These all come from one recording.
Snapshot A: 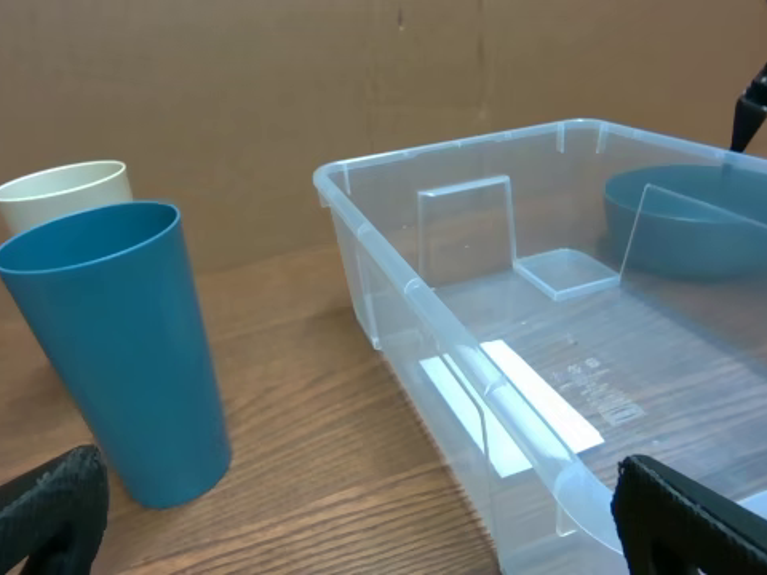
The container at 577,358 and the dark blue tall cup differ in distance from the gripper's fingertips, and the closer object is the dark blue tall cup.
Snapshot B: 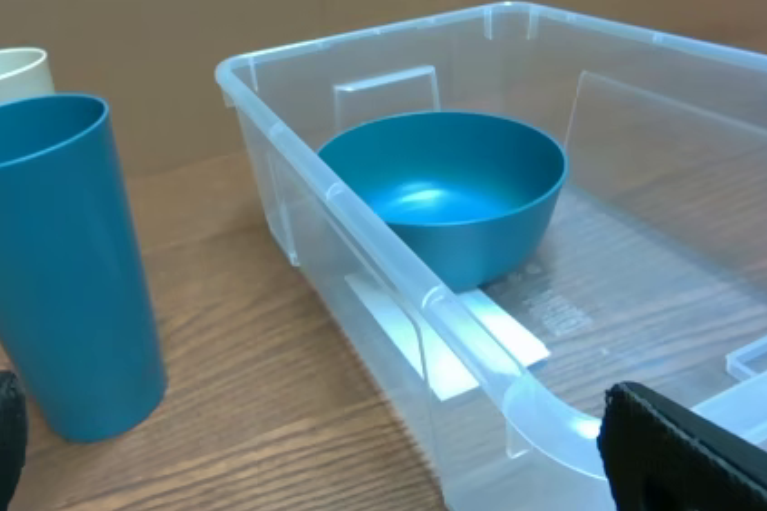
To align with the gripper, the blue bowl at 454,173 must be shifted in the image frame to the left.
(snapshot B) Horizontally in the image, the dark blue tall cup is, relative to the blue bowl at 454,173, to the left.
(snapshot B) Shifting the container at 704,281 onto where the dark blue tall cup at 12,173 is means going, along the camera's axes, 14.3 in to the left, 2.5 in up and 5.4 in back.
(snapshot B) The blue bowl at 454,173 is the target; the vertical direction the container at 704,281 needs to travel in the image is up.
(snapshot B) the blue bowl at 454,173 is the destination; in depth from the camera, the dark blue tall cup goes farther
